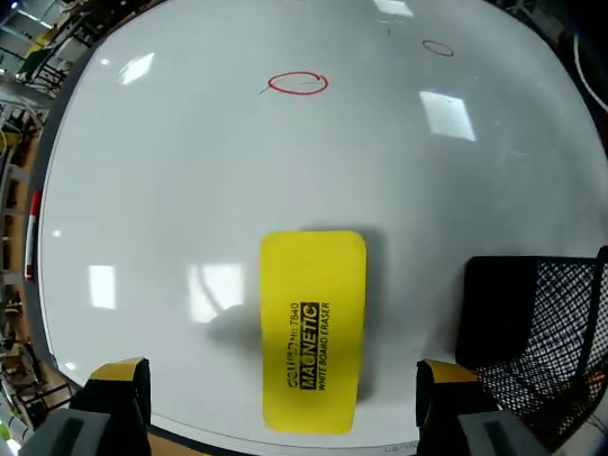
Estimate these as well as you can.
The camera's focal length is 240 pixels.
Question: Can I get the width of the yellow block at 311,270?
Options: 8 cm | 5 cm
Answer: 5 cm

